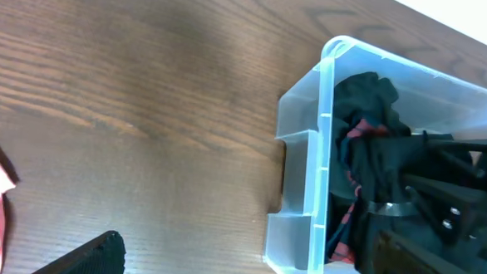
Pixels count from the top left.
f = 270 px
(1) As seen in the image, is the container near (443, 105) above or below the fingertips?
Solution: The container near (443, 105) appears above the fingertips in the image.
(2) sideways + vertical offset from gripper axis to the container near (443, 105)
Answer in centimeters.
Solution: The in-plane displacement from the gripper axis to the container near (443, 105) amounts to 30.6 cm right and 4.9 cm down.
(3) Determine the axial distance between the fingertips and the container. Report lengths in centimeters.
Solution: The forward offset of the container from the gripper's fingertips along the gripper's pointing direction is 32.2 cm.
